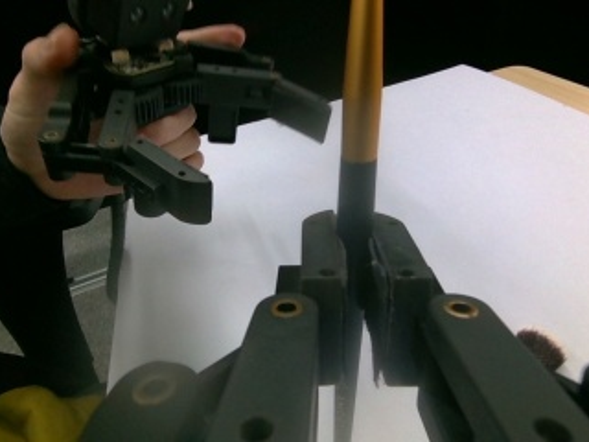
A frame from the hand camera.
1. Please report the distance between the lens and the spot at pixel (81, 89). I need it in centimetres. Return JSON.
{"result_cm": 18.9}
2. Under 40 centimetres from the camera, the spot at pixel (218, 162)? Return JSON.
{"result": false}
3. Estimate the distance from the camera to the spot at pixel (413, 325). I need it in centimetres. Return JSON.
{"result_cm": 7.5}
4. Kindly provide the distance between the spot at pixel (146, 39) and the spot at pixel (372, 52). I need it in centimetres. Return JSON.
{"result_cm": 17.7}
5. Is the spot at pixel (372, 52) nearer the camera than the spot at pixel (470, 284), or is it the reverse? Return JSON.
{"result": "spot at pixel (372, 52)"}
